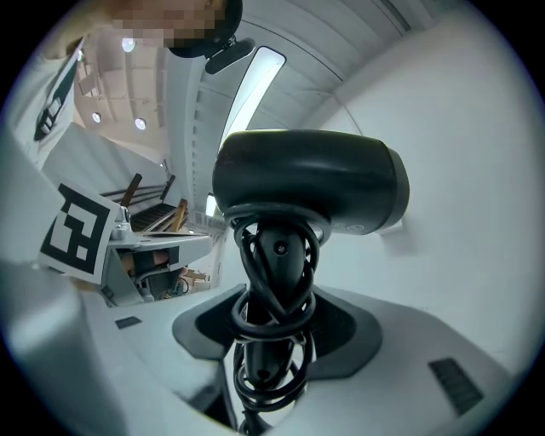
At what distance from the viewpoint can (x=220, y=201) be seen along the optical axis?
0.09 meters

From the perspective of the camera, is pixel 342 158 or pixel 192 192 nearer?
pixel 342 158

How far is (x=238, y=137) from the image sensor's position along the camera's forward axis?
79 millimetres

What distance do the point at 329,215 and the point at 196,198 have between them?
3.73 meters

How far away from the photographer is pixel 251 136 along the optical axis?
0.255 ft

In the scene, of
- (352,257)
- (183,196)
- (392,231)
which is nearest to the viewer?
(392,231)

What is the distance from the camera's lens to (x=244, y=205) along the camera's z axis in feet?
0.28

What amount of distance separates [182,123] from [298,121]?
126.6cm

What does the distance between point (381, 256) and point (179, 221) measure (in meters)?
3.32

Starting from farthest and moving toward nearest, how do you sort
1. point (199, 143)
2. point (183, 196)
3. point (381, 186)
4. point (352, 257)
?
point (183, 196), point (199, 143), point (352, 257), point (381, 186)

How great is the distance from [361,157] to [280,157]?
0.169 feet

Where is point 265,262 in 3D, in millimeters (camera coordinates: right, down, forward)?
(-6, 31, 86)

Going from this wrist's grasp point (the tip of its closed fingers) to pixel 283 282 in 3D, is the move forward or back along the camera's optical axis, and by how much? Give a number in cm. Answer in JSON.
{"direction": "back", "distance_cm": 2.2}

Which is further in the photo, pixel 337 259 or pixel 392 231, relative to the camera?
pixel 337 259

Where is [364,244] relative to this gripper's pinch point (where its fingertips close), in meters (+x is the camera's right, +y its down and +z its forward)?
(0.319, 0.040, 0.274)

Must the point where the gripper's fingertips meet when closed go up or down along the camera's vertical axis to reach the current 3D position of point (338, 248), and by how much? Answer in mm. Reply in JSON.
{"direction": "down", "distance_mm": 69}

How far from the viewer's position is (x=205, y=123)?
122.7cm

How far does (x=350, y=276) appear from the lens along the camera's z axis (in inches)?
15.15

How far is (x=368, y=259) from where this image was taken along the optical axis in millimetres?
351

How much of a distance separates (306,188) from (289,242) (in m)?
0.04

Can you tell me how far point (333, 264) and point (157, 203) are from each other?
5837 mm

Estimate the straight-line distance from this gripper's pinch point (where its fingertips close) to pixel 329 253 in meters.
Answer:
0.47

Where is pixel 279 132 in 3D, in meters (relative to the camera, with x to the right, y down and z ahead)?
(0.004, -0.057, 0.076)

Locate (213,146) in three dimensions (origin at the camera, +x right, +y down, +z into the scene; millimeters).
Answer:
(-837, -988, 1564)

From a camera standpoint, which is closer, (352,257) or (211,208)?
(352,257)

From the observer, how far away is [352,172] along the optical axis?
0.224ft

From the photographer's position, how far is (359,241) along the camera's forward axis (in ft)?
1.32
